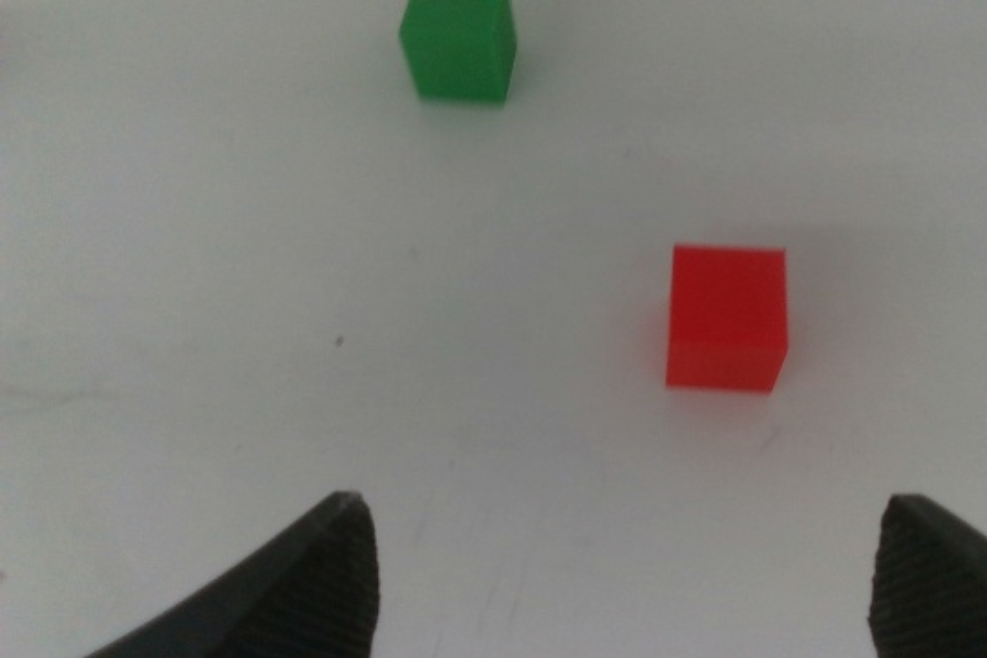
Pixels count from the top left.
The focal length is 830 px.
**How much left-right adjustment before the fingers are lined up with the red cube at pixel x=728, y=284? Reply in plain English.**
The lateral shift required before the jaws line up with the red cube at pixel x=728, y=284 is 5.4 centimeters to the right.

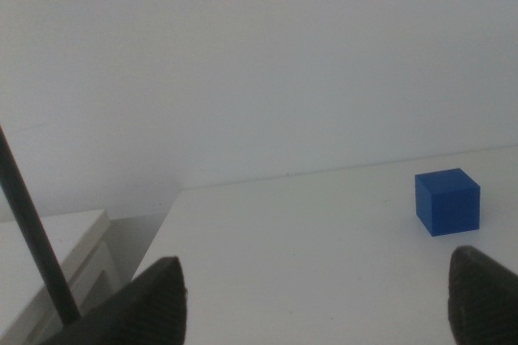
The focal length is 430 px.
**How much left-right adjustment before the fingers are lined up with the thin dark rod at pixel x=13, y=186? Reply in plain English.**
The lateral shift required before the jaws line up with the thin dark rod at pixel x=13, y=186 is 24.6 centimeters to the left.

